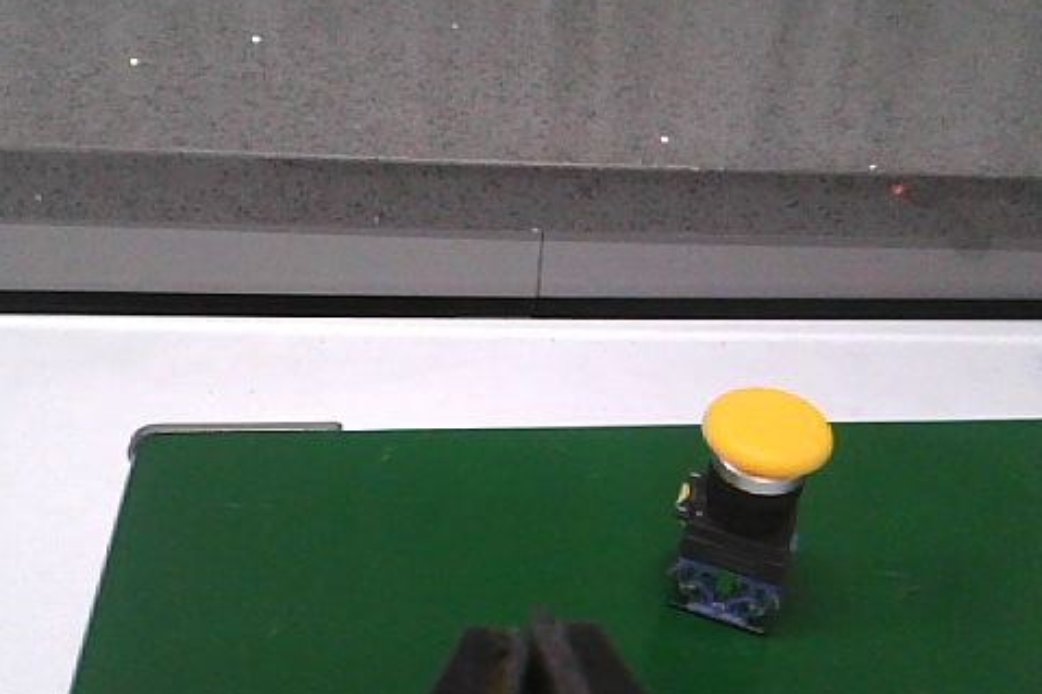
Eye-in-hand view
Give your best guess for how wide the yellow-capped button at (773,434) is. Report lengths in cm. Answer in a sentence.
The span of the yellow-capped button at (773,434) from edge to edge is 3.8 cm.

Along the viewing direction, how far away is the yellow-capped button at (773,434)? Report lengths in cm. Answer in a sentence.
The yellow-capped button at (773,434) lies at roughly 31.7 cm from the camera.

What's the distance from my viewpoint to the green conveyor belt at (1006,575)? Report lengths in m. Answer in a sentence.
The green conveyor belt at (1006,575) is at a depth of 0.381 m.

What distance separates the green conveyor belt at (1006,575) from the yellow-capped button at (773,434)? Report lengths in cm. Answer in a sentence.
The straight-line distance between the green conveyor belt at (1006,575) and the yellow-capped button at (773,434) is 12.7 cm.

